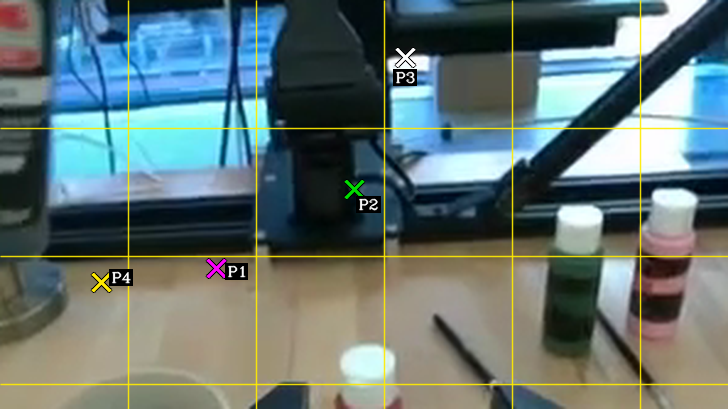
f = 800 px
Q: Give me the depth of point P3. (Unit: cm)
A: 109.7
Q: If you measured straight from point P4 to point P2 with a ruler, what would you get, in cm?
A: 22.2
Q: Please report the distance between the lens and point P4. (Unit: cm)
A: 63.4
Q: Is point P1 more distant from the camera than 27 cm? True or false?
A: true
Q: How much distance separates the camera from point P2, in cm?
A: 67.5
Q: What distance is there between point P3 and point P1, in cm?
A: 54.0
